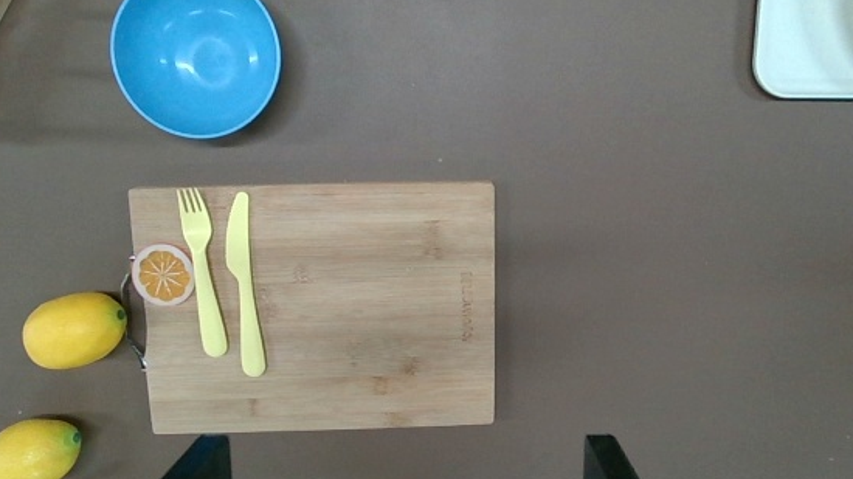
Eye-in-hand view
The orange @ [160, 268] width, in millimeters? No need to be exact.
About 54 millimetres
